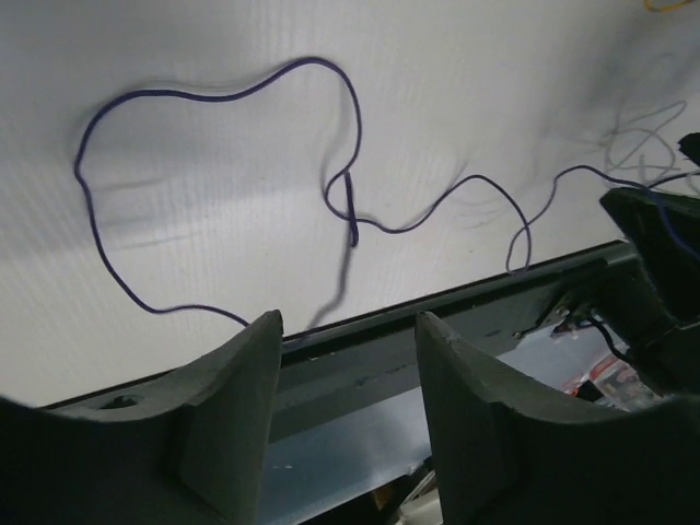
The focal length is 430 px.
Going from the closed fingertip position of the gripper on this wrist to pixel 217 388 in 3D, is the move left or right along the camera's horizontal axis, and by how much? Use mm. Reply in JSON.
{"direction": "left", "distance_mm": 24}

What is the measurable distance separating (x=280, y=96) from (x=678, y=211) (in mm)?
193

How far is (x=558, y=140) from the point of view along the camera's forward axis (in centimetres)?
24.9

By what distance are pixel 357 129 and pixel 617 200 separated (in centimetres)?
15.2

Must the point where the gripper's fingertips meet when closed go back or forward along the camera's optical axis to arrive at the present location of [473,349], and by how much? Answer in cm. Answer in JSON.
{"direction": "back", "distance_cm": 4.4}

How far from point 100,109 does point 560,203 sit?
288 millimetres

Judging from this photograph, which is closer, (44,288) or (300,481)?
(44,288)

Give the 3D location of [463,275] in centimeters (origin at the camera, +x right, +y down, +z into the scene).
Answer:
(8.3, 0.4, 32.4)

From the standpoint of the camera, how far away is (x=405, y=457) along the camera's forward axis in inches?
28.21

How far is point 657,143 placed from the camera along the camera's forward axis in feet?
0.99

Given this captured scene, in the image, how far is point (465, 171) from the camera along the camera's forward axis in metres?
0.23

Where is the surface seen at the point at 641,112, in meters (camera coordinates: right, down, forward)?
(0.179, -0.098, 0.264)

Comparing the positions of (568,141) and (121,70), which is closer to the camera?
(121,70)

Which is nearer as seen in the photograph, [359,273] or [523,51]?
[523,51]

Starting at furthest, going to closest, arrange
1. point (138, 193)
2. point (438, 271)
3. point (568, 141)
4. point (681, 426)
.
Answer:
point (438, 271) → point (568, 141) → point (138, 193) → point (681, 426)

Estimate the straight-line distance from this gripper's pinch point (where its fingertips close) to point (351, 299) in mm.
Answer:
132

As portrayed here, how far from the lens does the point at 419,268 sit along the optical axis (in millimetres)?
290

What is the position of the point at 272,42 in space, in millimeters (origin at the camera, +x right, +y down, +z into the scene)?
(-26, -75, 140)

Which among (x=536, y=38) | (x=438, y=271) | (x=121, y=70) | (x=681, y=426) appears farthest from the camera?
(x=438, y=271)

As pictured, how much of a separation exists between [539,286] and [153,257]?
1.116 feet

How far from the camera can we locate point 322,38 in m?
0.15

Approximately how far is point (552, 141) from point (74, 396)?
305 millimetres

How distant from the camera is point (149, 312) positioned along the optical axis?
209mm

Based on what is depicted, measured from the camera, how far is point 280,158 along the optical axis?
0.17 meters

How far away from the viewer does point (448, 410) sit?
9.3 centimetres

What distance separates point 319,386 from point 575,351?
0.51 m

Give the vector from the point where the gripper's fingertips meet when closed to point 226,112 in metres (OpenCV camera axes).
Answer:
(-0.043, -0.073, 0.002)
